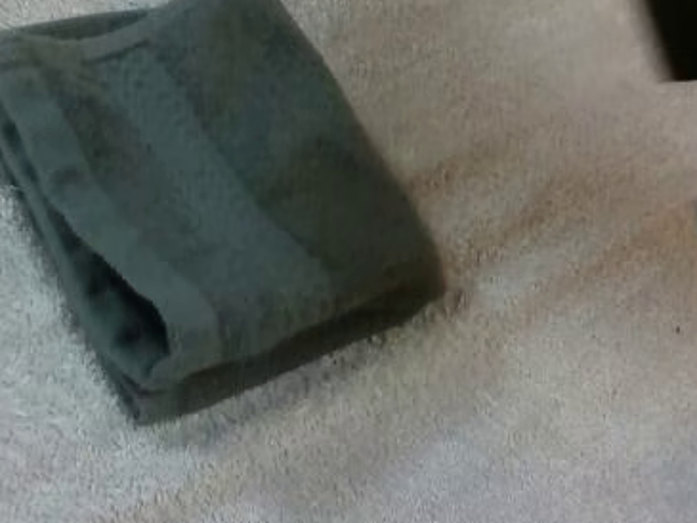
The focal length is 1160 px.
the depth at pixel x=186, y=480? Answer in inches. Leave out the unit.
14.5
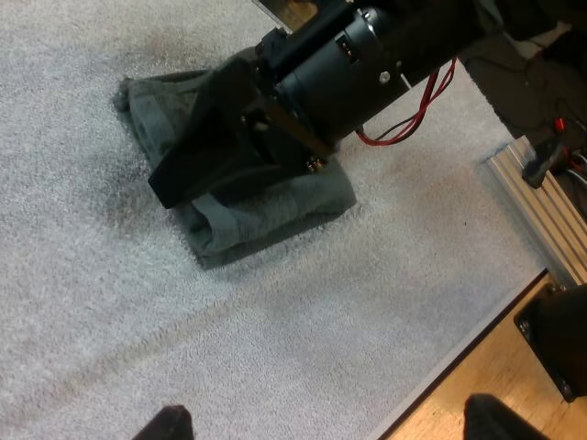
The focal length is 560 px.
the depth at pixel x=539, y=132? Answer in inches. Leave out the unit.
39.6
